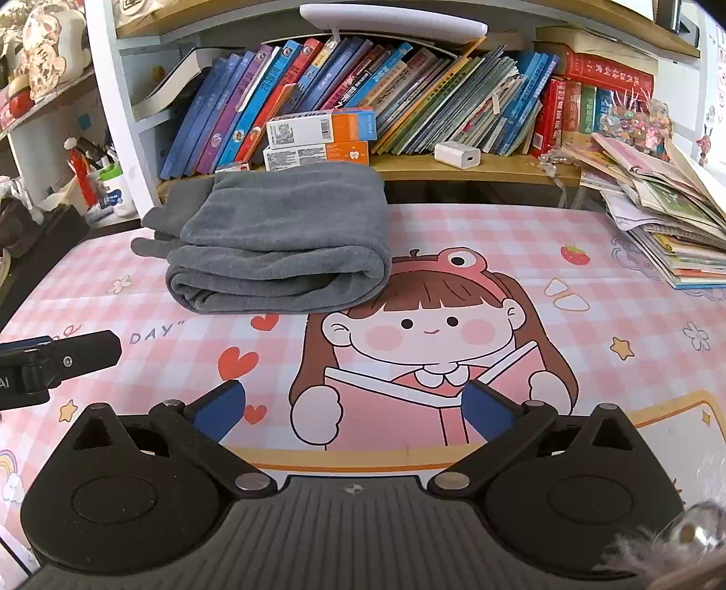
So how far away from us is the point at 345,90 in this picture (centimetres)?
40.9
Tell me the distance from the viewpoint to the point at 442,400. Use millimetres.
212
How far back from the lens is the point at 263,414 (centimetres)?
21.4
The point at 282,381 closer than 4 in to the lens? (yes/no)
no
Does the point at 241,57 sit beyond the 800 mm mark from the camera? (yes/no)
no
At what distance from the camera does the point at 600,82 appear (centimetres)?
35.5
